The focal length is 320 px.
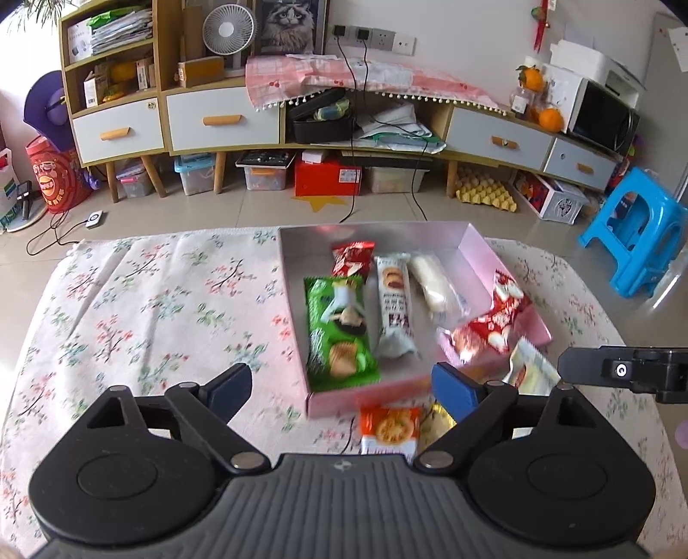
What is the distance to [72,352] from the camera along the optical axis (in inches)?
9.49

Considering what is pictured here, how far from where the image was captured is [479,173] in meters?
1.269

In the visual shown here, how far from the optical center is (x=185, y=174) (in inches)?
38.17

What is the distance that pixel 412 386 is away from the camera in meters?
0.237

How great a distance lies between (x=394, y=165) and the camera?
40.00 inches

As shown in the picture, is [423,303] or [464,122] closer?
[423,303]

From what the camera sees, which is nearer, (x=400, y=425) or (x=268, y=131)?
(x=400, y=425)

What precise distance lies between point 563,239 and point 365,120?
3.123 ft

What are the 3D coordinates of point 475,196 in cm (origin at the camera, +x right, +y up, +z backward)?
(53.2, 38.1, -115.3)

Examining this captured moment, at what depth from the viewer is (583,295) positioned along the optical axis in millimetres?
390

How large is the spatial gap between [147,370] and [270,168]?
0.893 meters

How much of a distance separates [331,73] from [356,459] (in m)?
0.999

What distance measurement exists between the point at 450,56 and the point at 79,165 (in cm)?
151.9

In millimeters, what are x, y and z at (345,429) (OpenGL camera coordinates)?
(3, -109, -239)

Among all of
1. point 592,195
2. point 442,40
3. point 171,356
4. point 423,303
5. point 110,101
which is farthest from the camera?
point 592,195

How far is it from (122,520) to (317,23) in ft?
4.081

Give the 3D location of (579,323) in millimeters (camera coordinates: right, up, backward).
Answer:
(327, -43, -349)

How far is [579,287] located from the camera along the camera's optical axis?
0.403 metres

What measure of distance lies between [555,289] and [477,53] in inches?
43.59

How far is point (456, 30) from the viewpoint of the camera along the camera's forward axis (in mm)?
858

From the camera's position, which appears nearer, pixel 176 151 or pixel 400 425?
pixel 400 425

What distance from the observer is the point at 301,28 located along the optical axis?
2.700 ft

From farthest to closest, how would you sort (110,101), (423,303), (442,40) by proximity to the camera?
(442,40), (110,101), (423,303)
